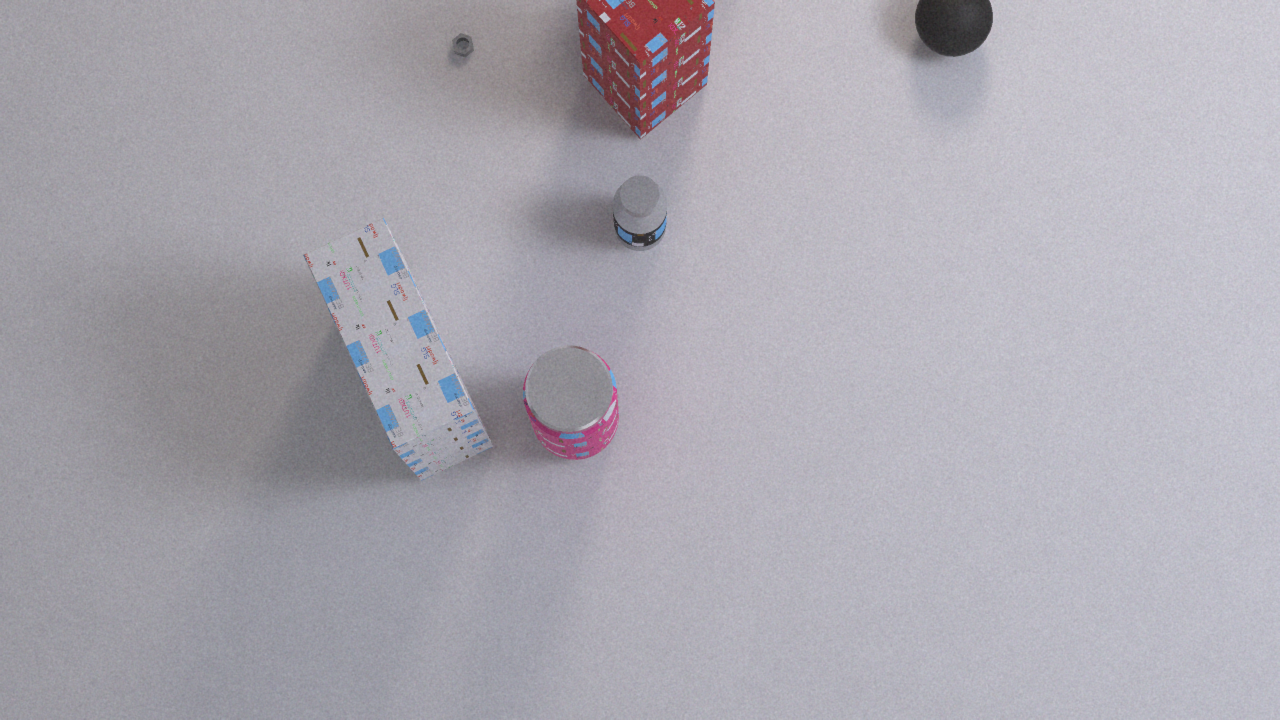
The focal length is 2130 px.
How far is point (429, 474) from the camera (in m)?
1.668
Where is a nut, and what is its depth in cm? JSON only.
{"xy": [458, 40], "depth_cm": 173.6}
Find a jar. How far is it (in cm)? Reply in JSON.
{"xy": [572, 402], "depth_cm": 154.0}
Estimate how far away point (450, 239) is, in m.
1.712
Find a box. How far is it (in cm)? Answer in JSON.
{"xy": [645, 55], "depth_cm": 152.9}
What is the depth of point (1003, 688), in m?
1.650
